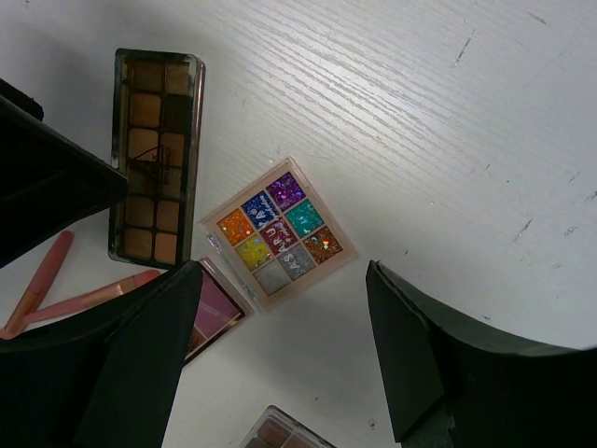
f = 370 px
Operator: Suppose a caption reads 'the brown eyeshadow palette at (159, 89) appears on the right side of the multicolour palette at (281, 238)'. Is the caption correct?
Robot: no
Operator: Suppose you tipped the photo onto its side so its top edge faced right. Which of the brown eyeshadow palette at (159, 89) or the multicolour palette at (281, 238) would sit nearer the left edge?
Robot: the multicolour palette
